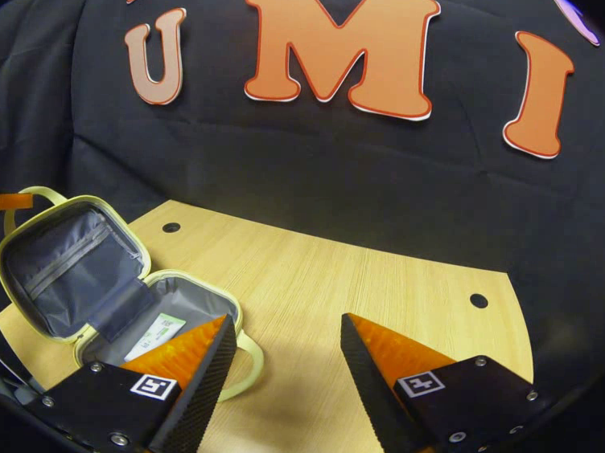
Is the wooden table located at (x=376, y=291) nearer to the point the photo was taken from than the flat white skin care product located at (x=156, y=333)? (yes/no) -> No
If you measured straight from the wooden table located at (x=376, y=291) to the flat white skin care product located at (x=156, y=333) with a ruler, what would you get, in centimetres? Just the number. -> 45
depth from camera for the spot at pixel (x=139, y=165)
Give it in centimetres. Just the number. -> 75
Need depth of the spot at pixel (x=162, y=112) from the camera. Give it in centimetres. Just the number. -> 57
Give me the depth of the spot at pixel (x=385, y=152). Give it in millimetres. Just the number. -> 474
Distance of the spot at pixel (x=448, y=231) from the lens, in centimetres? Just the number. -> 54
